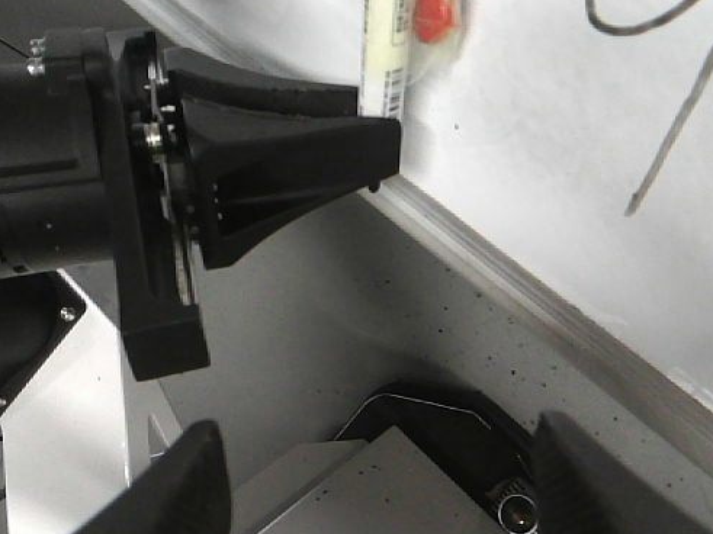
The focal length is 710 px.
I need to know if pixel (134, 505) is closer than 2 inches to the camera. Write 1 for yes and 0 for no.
0
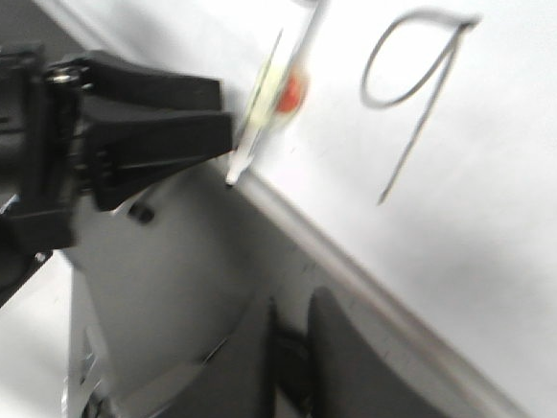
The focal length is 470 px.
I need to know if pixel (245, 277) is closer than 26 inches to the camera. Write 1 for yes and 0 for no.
0
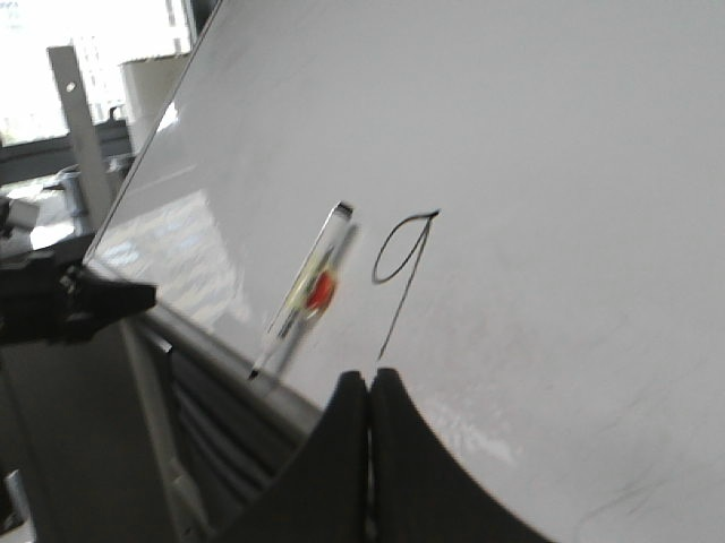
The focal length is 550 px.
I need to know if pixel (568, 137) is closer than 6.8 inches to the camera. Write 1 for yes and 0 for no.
0
